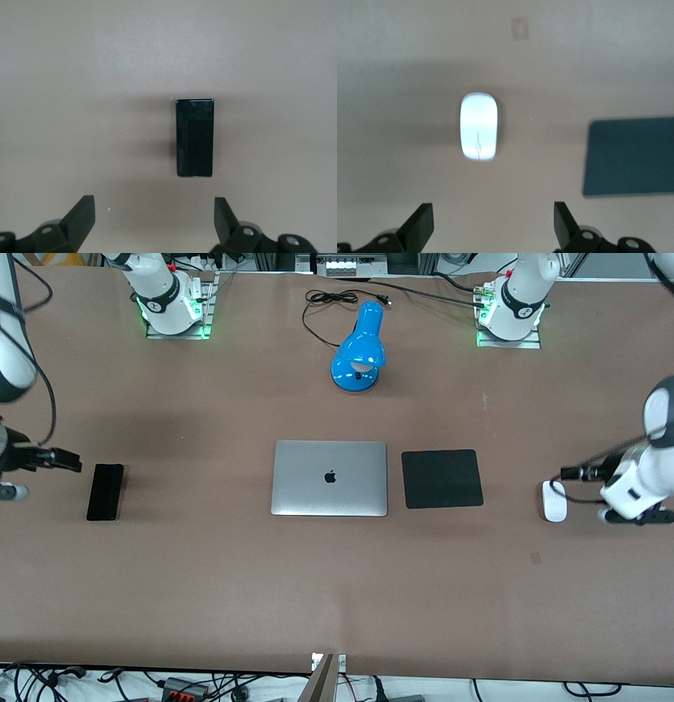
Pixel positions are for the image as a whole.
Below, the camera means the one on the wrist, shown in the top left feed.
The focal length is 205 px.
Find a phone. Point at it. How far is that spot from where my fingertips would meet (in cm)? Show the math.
Where the fingertips would meet: at (156, 201), depth ≈ 16.4 cm
Phone: at (195, 137), depth ≈ 38.5 cm
Ahead = object depth - fingertip depth = 38.5 - 16.4 = 22.1 cm
Right of the fingertips ≈ 5.8 cm
Down from the fingertips ≈ -4.0 cm
Straight-line distance = sqrt(ahead^2 + right^2 + down^2) = sqrt(22.1^2 + 5.8^2 + (-4.0)^2) = 23.2 cm
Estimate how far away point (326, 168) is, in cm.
41.3
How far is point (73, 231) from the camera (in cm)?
11.7
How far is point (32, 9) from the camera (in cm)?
34.8
